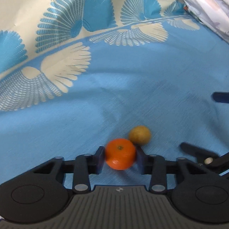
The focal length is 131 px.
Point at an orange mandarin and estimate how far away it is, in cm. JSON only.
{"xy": [120, 154], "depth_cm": 12.7}
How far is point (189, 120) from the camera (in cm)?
17.4
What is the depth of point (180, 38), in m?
0.325
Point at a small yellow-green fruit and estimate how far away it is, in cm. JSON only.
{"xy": [139, 135], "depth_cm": 15.3}
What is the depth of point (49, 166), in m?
0.080
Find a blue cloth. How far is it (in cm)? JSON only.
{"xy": [142, 87], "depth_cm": 20.8}
